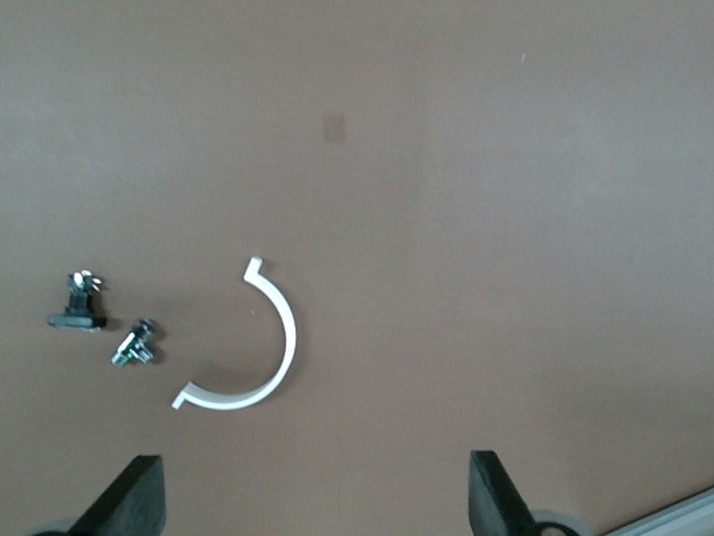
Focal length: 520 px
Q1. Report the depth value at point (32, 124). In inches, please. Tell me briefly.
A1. 22.5 inches.

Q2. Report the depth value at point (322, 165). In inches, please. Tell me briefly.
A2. 22.4 inches.

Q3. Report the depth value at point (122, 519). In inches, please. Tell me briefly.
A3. 4.9 inches.

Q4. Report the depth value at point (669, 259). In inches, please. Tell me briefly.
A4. 22.5 inches.

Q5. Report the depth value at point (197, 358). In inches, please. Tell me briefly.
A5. 23.4 inches.

